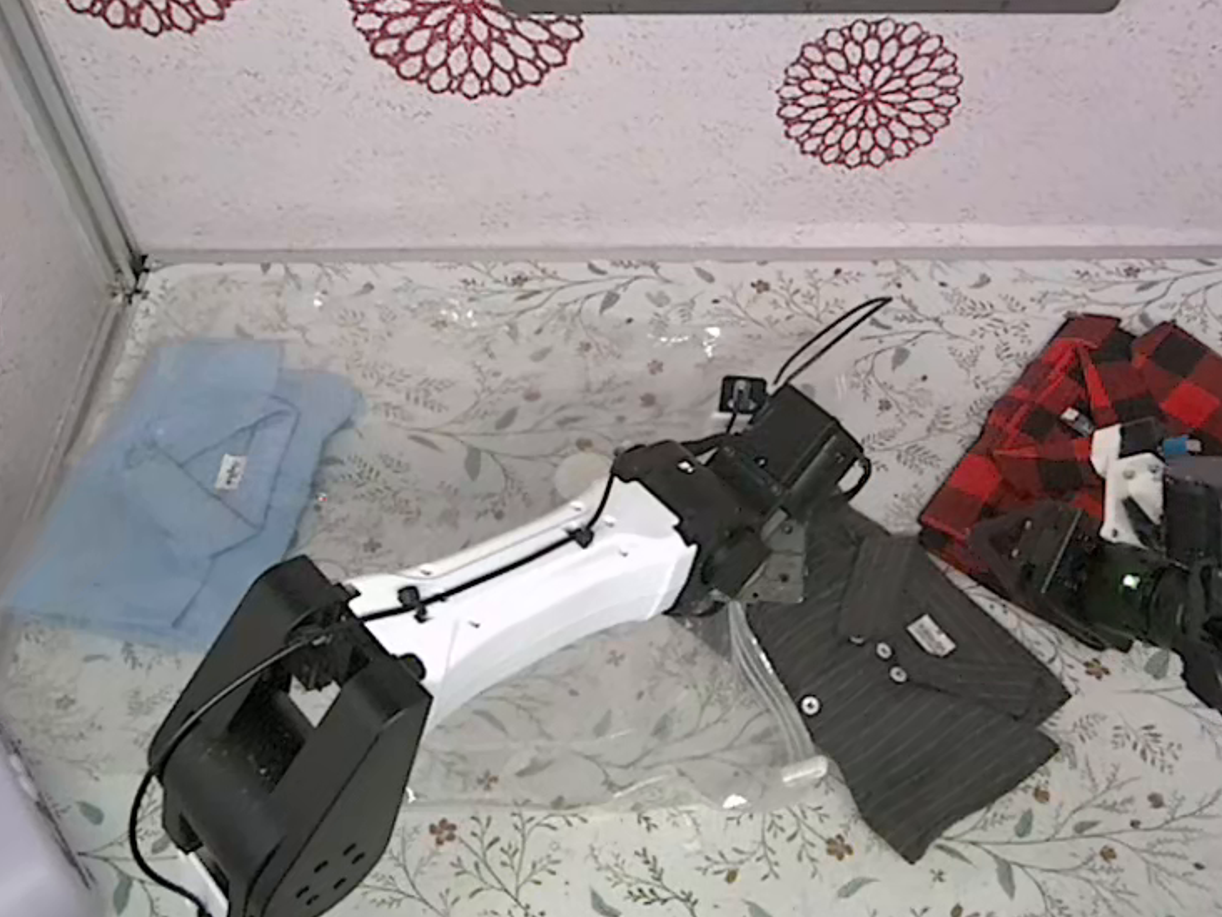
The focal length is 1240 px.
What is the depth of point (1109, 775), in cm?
90.7
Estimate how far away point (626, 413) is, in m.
1.121
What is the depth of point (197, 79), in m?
1.116
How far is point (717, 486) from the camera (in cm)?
65.5
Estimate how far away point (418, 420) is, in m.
1.116
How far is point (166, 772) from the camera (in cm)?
51.9
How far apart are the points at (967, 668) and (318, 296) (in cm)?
68.9
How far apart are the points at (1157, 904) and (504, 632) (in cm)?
56.7
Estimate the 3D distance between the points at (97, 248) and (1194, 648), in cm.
104.4
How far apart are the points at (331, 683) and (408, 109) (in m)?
0.731
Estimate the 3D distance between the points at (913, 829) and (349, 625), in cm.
50.4
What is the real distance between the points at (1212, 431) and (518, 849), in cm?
67.0
